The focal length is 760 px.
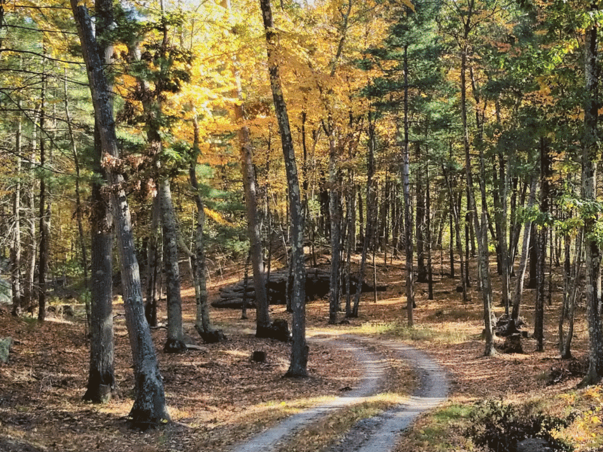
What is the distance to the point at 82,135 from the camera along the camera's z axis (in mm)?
30488

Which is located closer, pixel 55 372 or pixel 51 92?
pixel 55 372

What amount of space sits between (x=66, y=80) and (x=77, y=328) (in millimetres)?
18609

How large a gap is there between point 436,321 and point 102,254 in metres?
23.4

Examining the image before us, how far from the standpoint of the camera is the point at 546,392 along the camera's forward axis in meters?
18.1

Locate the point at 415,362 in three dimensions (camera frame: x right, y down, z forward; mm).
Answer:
(4242, 4924, 27069)

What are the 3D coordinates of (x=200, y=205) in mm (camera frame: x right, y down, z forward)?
(-3477, -758, 29527)

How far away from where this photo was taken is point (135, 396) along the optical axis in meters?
16.7

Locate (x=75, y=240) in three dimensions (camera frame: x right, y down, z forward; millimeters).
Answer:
(-10482, 702, 39984)

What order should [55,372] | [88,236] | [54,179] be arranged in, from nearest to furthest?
[55,372] → [54,179] → [88,236]

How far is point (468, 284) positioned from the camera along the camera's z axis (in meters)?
45.5

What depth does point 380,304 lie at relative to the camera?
44.6 metres

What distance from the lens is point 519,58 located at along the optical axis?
16.1 m

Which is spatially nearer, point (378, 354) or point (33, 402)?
point (33, 402)

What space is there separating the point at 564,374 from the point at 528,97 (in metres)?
8.18

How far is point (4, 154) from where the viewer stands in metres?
33.7

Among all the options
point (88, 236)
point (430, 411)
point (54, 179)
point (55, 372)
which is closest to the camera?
point (430, 411)

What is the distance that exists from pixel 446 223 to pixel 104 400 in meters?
50.0

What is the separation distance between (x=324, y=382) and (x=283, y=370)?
2.78 meters

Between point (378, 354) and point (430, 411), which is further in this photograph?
point (378, 354)

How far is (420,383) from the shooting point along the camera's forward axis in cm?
2247

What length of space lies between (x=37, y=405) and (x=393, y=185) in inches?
1493

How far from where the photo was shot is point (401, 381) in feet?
74.1
